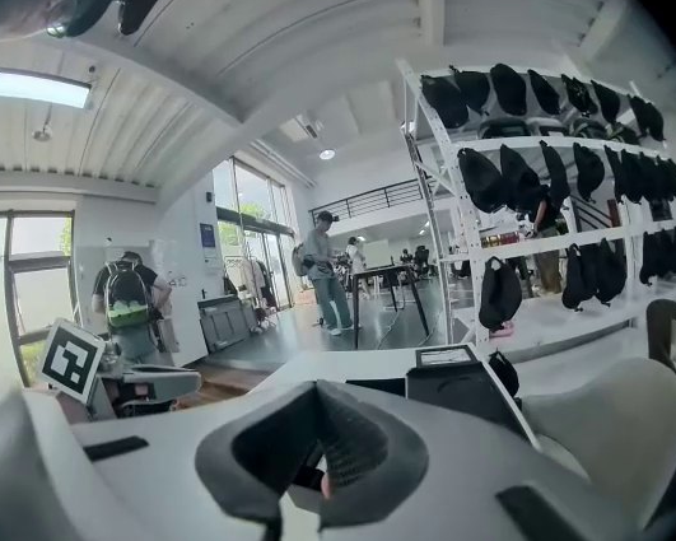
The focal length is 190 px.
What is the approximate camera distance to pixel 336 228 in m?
6.391

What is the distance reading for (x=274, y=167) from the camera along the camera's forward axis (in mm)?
5317

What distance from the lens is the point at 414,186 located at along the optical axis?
18.443 ft

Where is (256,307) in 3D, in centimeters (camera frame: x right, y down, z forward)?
(-162.1, 72.7, 354.8)

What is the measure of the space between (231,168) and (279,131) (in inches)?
66.46

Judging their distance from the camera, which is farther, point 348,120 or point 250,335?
point 348,120

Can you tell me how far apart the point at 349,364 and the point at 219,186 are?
470.4cm

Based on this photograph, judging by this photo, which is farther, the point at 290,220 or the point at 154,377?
the point at 290,220

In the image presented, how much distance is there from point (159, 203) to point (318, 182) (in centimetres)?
513.7

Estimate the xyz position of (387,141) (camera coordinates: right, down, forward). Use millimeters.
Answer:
(1603, -4003, 5426)

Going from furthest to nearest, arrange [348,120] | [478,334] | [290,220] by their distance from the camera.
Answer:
1. [290,220]
2. [348,120]
3. [478,334]

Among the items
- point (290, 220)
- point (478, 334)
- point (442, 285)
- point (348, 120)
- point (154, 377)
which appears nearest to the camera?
point (154, 377)

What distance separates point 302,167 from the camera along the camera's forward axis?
6174 mm

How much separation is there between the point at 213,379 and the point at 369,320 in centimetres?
219.8

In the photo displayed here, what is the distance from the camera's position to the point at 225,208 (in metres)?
3.749

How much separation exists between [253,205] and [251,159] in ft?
4.497

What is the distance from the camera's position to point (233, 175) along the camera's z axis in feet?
13.529

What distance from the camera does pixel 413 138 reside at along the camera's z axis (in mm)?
1202

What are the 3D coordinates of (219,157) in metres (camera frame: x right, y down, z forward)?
(-1.303, -1.328, 1.788)

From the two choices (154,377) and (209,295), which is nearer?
(154,377)

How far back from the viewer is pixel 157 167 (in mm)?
1685

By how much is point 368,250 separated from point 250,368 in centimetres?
183.8

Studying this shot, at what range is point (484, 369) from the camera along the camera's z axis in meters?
0.257
